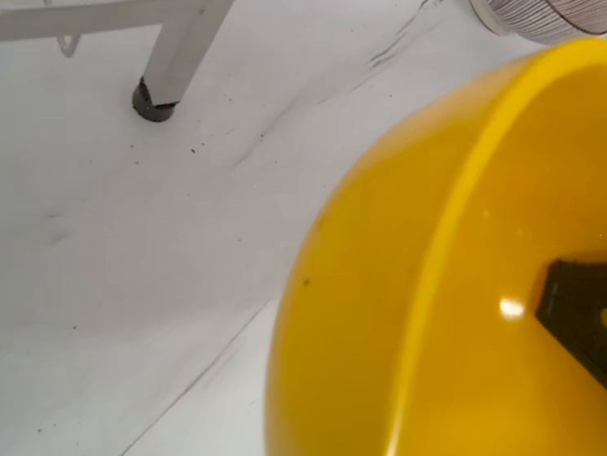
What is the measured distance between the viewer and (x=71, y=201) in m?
0.21

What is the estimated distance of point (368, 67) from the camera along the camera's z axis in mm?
293

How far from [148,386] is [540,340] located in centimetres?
13.5

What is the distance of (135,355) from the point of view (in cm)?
20.5

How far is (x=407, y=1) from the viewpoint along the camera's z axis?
1.059 feet

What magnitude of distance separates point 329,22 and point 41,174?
0.16 metres

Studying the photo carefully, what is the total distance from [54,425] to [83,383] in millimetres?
14

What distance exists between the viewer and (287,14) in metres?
0.28

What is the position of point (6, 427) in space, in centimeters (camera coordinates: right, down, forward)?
(-8.9, 5.6, 18.3)

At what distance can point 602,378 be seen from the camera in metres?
0.13

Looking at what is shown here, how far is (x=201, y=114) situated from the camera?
9.44 inches

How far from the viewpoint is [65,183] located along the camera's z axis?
208 mm

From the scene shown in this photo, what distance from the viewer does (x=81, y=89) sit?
219mm

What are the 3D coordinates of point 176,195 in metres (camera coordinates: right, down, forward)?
(-0.049, -0.013, 0.225)

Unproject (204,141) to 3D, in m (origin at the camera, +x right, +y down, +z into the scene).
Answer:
(-0.040, -0.035, 0.237)
